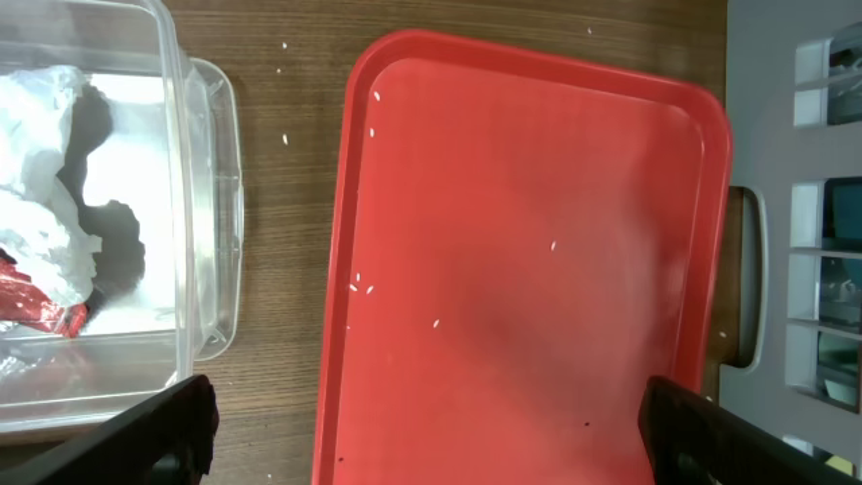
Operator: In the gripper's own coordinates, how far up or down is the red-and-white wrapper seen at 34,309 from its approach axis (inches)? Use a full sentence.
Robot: The TCP, moving up or down in the end effector's frame to center on the red-and-white wrapper seen at 34,309, needs to go 2.8 inches down.
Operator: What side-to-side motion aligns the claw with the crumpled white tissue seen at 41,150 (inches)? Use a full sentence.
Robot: The side-to-side move that centers the gripper on the crumpled white tissue seen at 41,150 is 8.2 inches left.
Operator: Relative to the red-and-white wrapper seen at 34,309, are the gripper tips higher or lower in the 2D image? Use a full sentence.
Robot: The gripper tips are lower in the 2D image.
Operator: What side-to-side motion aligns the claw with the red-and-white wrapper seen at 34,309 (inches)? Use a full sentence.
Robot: The side-to-side move that centers the gripper on the red-and-white wrapper seen at 34,309 is 9.0 inches left.
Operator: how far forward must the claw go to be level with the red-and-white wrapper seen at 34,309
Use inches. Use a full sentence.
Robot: The approach-axis offset between the TCP and the red-and-white wrapper seen at 34,309 is 5.3 inches.
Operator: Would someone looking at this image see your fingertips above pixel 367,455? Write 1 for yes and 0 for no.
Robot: 1.
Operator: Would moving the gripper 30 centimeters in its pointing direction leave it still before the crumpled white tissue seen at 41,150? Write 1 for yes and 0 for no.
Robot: 0
